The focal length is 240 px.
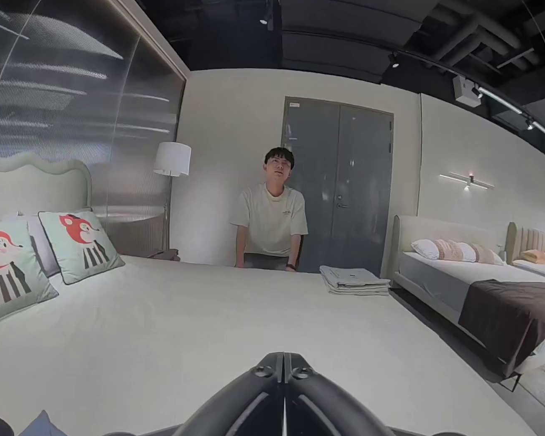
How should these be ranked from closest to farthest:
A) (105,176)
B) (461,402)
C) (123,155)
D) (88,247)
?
(461,402)
(88,247)
(105,176)
(123,155)

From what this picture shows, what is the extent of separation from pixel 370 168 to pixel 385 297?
223.3cm

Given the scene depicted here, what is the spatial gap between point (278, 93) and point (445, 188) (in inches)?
101.45

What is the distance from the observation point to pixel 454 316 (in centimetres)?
135.9

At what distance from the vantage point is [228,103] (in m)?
2.85

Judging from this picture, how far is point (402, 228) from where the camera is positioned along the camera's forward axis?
260.7 centimetres

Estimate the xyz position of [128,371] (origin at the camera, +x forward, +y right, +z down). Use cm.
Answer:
(37.2, -31.6, 30.9)

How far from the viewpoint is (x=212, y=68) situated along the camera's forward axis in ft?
9.38

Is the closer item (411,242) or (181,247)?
(411,242)

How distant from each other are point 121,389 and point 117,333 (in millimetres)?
233

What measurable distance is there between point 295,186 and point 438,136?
2.19 m

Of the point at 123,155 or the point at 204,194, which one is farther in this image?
the point at 204,194

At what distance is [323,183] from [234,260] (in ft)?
4.71

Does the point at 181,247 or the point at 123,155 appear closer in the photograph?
the point at 123,155

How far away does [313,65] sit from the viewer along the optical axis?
267.8cm

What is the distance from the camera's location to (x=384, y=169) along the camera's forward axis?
2.80m

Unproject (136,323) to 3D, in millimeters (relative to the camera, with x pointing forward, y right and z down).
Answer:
(579, -406, 292)

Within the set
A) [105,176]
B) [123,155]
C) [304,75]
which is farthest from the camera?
[304,75]

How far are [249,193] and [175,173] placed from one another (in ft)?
3.79

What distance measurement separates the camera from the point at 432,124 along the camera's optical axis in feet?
8.90

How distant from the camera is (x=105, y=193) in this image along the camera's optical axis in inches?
66.93

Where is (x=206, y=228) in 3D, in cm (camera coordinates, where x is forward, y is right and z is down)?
(285.5, -80.9, 11.3)

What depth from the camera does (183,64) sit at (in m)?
2.63
